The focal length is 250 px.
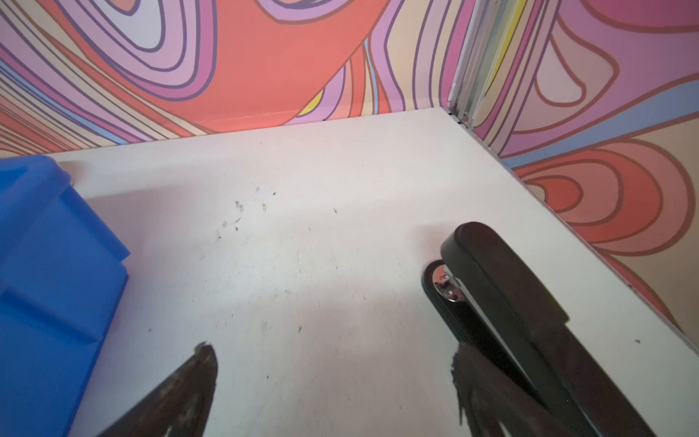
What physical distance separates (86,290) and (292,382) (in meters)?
0.14

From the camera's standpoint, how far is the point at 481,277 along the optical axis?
13.3 cm

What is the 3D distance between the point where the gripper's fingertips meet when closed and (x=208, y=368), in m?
0.04

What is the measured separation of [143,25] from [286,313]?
370 millimetres

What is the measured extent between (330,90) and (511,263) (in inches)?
13.47

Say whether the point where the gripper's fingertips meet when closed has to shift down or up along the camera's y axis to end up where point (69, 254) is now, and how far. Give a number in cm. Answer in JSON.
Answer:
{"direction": "up", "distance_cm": 3.0}

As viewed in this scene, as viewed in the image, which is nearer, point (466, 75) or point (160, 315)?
point (160, 315)

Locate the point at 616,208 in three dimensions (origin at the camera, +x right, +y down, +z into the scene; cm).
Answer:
(27.4, -0.9, 23.8)

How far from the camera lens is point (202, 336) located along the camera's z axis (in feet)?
0.56

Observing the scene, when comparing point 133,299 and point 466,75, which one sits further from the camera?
point 466,75

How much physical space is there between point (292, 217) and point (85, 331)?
0.522ft

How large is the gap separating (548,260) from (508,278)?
0.361 feet

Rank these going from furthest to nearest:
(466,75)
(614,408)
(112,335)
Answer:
1. (466,75)
2. (112,335)
3. (614,408)

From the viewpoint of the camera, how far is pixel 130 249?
222 mm

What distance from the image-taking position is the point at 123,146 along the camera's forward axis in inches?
13.48

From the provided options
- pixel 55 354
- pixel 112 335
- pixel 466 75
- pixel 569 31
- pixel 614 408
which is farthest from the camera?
pixel 466 75

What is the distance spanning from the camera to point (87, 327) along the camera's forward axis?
153 mm

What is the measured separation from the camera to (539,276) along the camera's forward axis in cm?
19.2

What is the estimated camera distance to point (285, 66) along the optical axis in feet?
1.16

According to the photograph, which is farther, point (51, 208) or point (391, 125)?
point (391, 125)

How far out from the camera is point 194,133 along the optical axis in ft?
1.28

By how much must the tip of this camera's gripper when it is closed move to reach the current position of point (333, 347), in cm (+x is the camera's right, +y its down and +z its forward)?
(0.0, 3.1, 6.9)

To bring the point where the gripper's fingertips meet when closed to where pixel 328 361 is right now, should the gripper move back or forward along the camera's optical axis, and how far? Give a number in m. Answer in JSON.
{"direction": "forward", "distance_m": 0.063}

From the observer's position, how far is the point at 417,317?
0.570ft

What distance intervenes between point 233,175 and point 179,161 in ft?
0.28

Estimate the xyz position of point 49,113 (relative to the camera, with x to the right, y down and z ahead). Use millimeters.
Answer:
(-400, -138, 342)

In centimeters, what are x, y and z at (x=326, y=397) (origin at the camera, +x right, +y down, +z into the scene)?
(-0.5, 10.0, 14.5)
